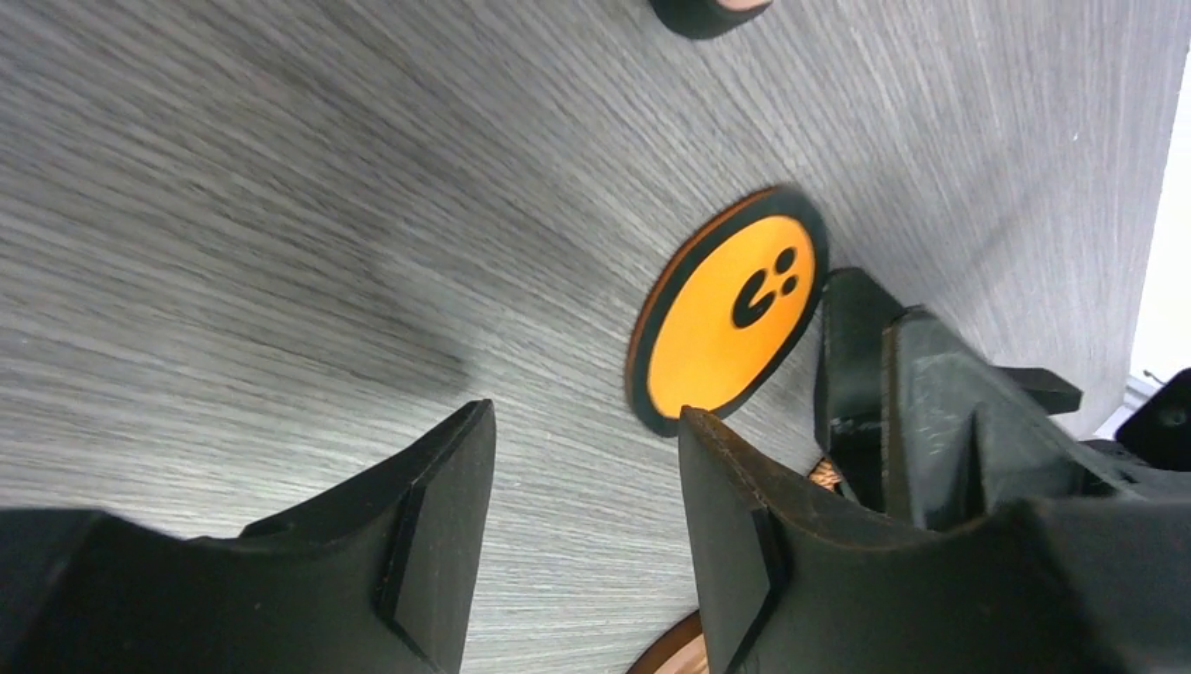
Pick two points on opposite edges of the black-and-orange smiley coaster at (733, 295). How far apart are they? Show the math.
True size ≈ 8.7 cm
Edge pixels: (639, 416), (812, 206)
Size in pixels = sqrt((812 - 639)^2 + (416 - 206)^2) = 272 px
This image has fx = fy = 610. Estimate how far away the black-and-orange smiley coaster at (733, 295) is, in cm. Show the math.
Distance from the camera = focal length * true size / size in pixels = 610 * 8.7 / 272 = 19.5 cm
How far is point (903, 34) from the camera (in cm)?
17.1
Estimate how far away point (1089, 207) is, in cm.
32.2
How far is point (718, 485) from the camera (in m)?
0.10
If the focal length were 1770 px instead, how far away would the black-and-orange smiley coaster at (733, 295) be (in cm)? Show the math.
Distance from the camera = focal length * true size / size in pixels = 1770 * 8.7 / 272 = 56.6 cm
